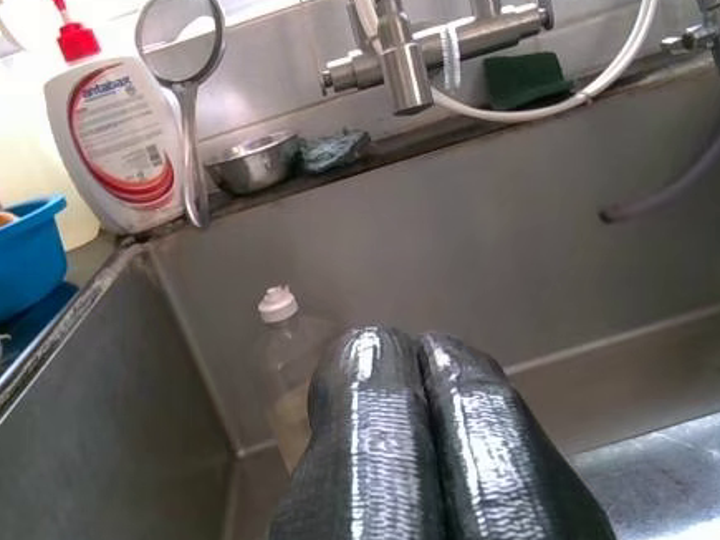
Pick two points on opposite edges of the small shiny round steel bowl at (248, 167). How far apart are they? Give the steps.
True span ≈ 7.1 cm
Opposite edges: (216, 178), (298, 151)
Span in the image = √((298 - 216)² + (178 - 151)²) = 86 px
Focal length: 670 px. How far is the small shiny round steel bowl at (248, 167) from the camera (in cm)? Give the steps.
Distance from the camera = focal length · true span / span in the image = 670 · 7.1 / 86 = 55.3 cm
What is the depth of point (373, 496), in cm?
6.1
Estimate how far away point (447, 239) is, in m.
0.576
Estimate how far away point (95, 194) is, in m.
0.539
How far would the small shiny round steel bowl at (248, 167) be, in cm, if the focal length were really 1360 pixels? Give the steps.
Distance from the camera = focal length · true span / span in the image = 1360 · 7.1 / 86 = 112.3 cm
